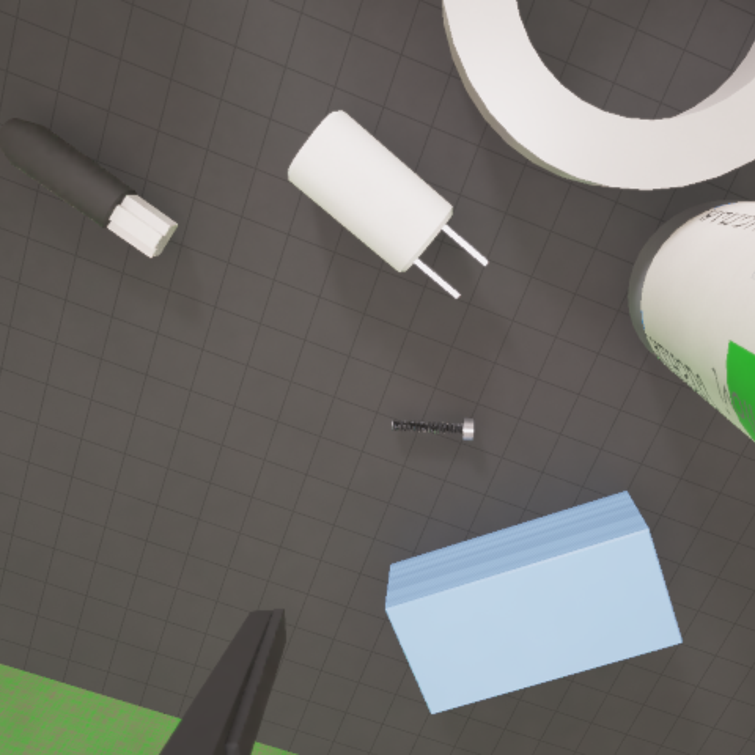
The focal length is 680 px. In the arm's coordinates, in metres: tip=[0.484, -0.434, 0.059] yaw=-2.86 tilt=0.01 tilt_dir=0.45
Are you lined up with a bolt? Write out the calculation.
Bolt: at (422, 427)
Spot straight below the gripper: (479, 384)
Gap right in the picture ≈ -0.018 m
Gap up in the picture ≈ -0.013 m
Picture right, in the arm's axes = (cos(yaw), sin(yaw)) = (cos(-2.86), sin(-2.86)) = (-0.961, -0.278)
Picture up, in the arm's axes = (-sin(yaw), cos(yaw)) = (0.278, -0.961)
Move = gap right · picture right + gap up · picture up = -0.018 · (-0.961, -0.278) + (-0.013) · (0.278, -0.961) = (0.014, 0.017) m
New position = tip + move = (0.484, -0.434) + (0.014, 0.017) = (0.498, -0.417) m
Distance to move = √(0.014² + 0.017²) = 0.022 m
Lined up (within 0.02 m)? 0.022 ≥ 0.02, so no
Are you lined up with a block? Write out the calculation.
Block: at (530, 603)
Spot straight below the gripper: (479, 384)
Gap right in the picture ≈ 0.017 m
Gap up in the picture ≈ -0.065 m
Picture right, in the arm's axes = (cos(yaw), sin(yaw)) = (cos(-2.86), sin(-2.86)) = (-0.961, -0.278)
Picture up, in the arm's axes = (-sin(yaw), cos(yaw)) = (0.278, -0.961)
Move = gap right · picture right + gap up · picture up = 0.017 · (-0.961, -0.278) + (-0.065) · (0.278, -0.961) = (-0.034, 0.058) m
New position = tip + move = (0.484, -0.434) + (-0.034, 0.058) = (0.450, -0.376) m
Distance to move = √((-0.034)² + 0.058²) = 0.067 m
Lined up (within 0.02 m)? 0.067 ≥ 0.02, so no
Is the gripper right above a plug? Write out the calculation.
Plug: at (373, 194)
Spot straight below the gripper: (479, 384)
Gap right in the picture ≈ -0.031 m
Gap up in the picture ≈ 0.061 m
Picture right, in the arm's axes = (cos(yaw), sin(yaw)) = (cos(-2.86), sin(-2.86)) = (-0.961, -0.278)
Picture up, in the arm's axes = (-sin(yaw), cos(yaw)) = (0.278, -0.961)
Move = gap right · picture right + gap up · picture up = -0.031 · (-0.961, -0.278) + 0.061 · (0.278, -0.961) = (0.047, -0.050) m
New position = tip + move = (0.484, -0.434) + (0.047, -0.050) = (0.531, -0.484) m
Distance to move = √(0.047² + (-0.050)²) = 0.069 m
Lined up (within 0.02 m)? 0.069 ≥ 0.02, so no
